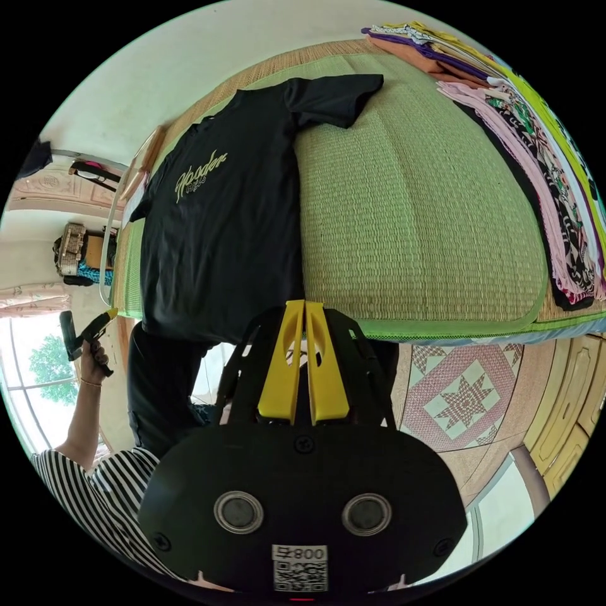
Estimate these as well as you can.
[request] Depth order question: does the spot at x=215, y=276 come after the spot at x=308, y=278 going away from the camera?
A. Yes
B. No
[reply] A
[request] Compared with the spot at x=227, y=285, is the spot at x=297, y=255 closer to the camera?
A. No
B. Yes
[reply] B
[request] Depth of the spot at x=251, y=251 from the viewer?
A. 28.6 centimetres
B. 55.9 centimetres
C. 109.5 centimetres
[reply] A
[request] Does the spot at x=239, y=308 fall at a range of less than 10 centimetres from the camera?
A. No
B. Yes
[reply] A
[request] How far away from the viewer does the spot at x=267, y=255 sit?
A. 16.3 centimetres
B. 77.7 centimetres
C. 46.1 centimetres
D. 27.4 centimetres
[reply] D
[request] Give me the direct distance from the spot at x=267, y=255 to the spot at x=227, y=285.
A. 4.8 centimetres
B. 9.7 centimetres
[reply] B
[request] Tell me how far it is between the spot at x=215, y=276 and the spot at x=308, y=278.
A. 2.0 centimetres
B. 9.1 centimetres
C. 4.3 centimetres
D. 19.3 centimetres
[reply] D
